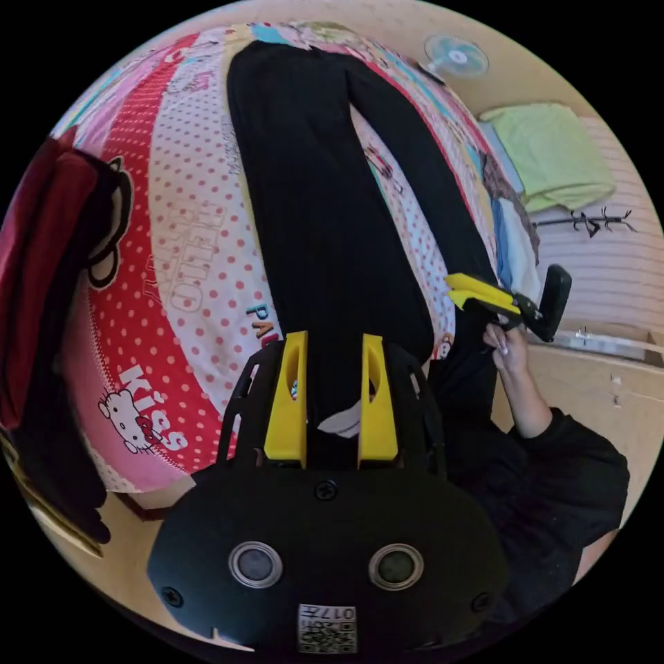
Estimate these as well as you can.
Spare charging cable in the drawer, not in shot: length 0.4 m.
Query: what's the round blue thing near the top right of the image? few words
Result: an electric fan
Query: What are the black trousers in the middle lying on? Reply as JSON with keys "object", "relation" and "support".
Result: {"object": "black trousers", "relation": "on", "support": "patterned bed sheet"}
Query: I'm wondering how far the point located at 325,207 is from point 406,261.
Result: 5.8 inches.
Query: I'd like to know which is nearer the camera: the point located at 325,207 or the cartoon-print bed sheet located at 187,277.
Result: The cartoon-print bed sheet.
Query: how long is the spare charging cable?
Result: The spare charging cable is 0.4 m long.
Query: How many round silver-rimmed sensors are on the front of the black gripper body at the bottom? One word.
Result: Two
